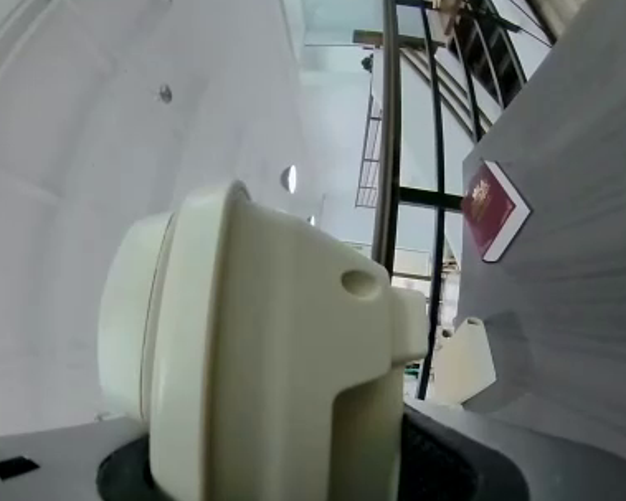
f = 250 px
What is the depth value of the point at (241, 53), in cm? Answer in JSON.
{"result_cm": 331.2}
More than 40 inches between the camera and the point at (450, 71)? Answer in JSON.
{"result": true}
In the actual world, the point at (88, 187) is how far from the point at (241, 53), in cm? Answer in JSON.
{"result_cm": 296.2}
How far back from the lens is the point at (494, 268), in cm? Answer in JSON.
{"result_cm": 54.1}
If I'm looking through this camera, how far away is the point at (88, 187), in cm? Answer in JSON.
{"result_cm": 202.8}
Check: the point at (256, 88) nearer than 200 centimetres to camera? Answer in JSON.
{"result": false}
